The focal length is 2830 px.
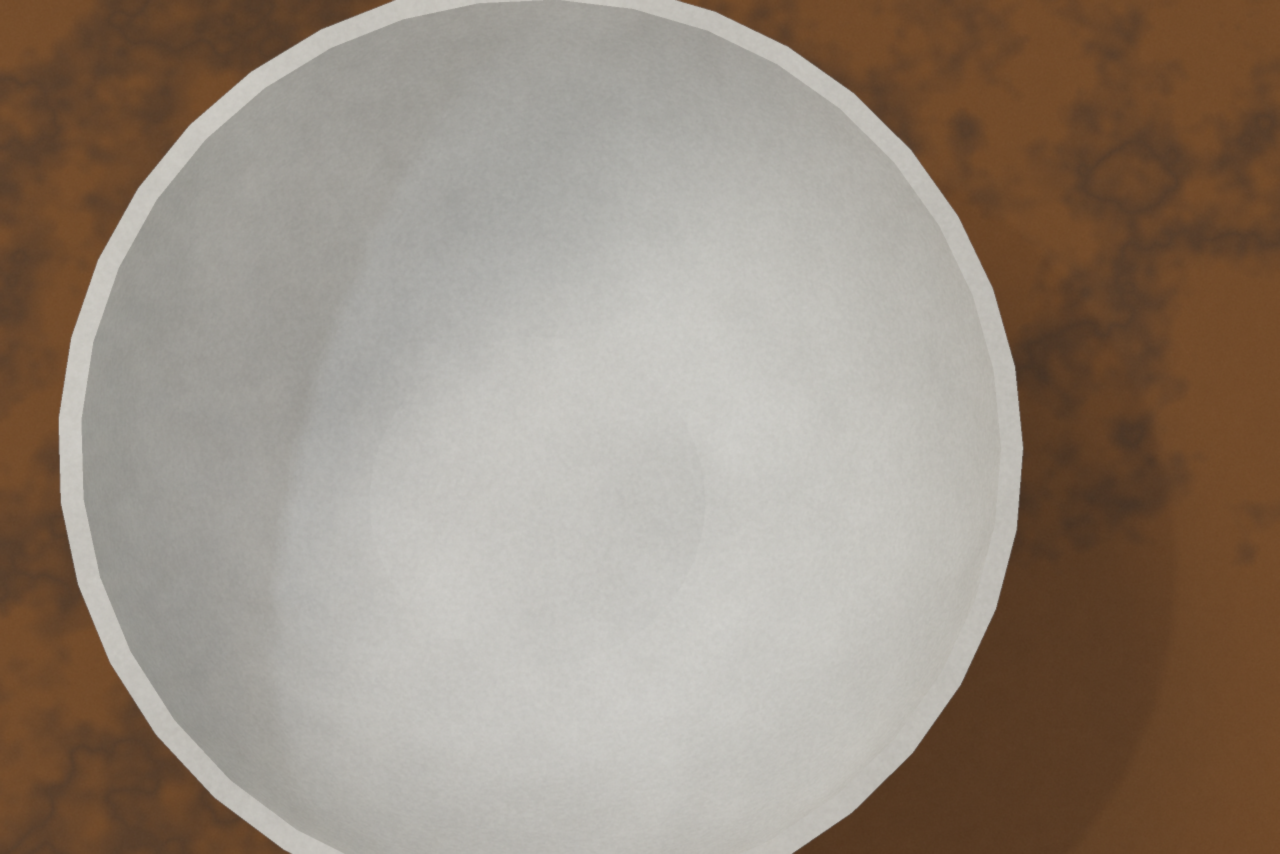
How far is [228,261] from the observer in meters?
0.412

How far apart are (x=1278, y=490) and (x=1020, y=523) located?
4.1cm

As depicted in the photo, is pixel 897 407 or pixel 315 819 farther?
pixel 897 407

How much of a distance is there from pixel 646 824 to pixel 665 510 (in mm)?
53

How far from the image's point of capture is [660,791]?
1.337ft

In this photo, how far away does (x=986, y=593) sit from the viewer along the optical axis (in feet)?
1.255

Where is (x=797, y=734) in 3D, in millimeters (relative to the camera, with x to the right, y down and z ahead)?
(23, 44, 405)

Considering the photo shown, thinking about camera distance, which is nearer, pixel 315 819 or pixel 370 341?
pixel 315 819

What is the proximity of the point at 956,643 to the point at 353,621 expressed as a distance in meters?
0.095

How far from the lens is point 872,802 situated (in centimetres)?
42.7

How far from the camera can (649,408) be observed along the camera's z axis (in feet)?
1.423

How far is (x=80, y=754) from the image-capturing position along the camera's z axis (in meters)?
0.422

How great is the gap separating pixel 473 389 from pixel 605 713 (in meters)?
0.054

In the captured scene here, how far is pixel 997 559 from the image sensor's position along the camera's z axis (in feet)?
1.259

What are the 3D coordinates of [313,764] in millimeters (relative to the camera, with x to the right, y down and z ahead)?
(-46, 48, 400)

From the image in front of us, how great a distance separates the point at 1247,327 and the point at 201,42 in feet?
0.561

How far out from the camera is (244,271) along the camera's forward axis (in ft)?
1.361

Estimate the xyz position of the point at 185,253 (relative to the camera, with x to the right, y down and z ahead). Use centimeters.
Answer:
(-6.5, -2.5, 40.3)

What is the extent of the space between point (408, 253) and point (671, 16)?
60 mm

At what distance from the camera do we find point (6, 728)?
42.2cm

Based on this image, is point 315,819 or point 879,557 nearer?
point 315,819
